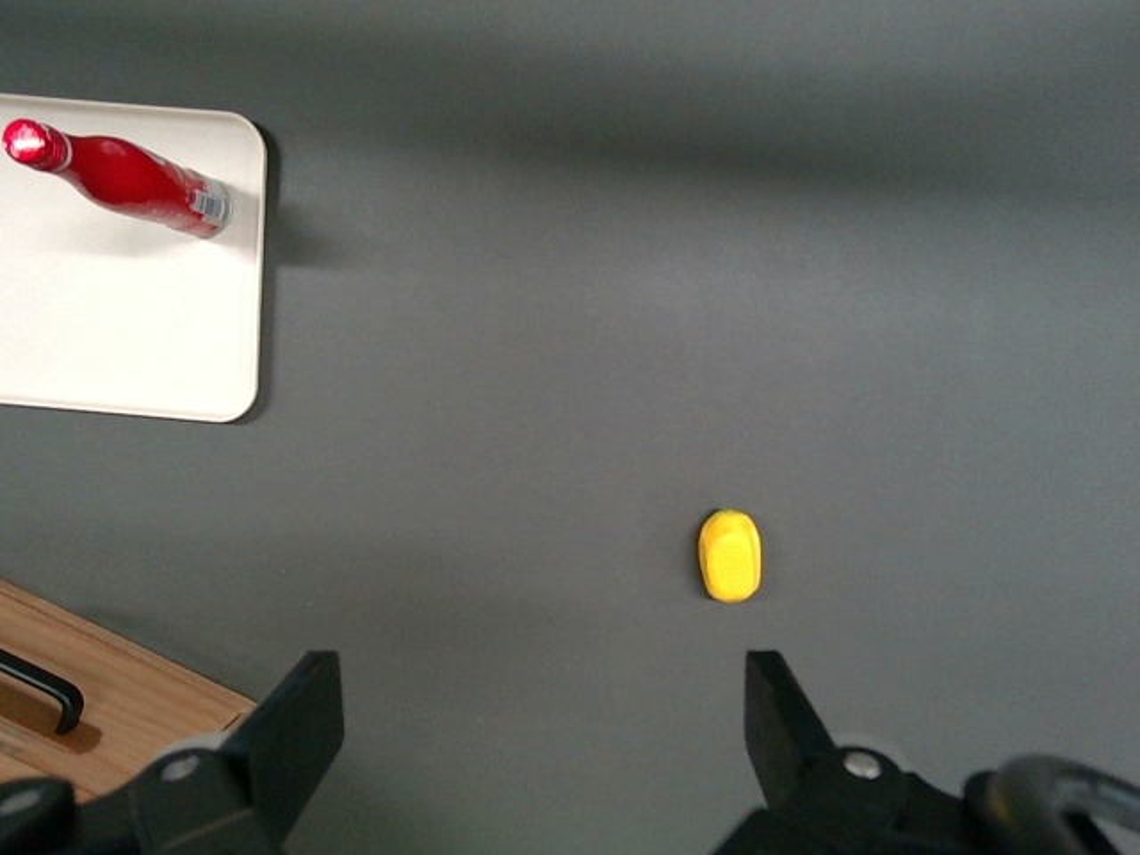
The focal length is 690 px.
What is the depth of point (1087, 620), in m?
0.61
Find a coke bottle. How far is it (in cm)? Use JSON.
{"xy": [116, 175], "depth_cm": 46.8}
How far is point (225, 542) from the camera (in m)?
0.62
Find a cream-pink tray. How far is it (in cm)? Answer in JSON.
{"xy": [107, 321], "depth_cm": 60.5}
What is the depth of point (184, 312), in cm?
60.2
